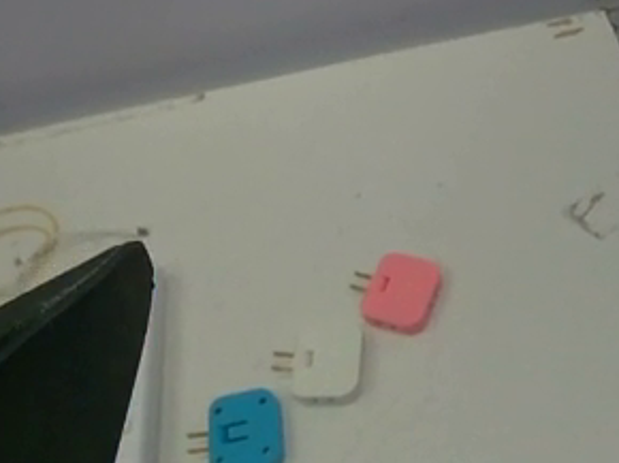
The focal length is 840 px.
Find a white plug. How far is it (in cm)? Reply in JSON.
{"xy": [325, 361], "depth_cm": 66.9}
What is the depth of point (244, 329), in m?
0.715
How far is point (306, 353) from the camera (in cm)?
67.7
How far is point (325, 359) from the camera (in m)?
0.671
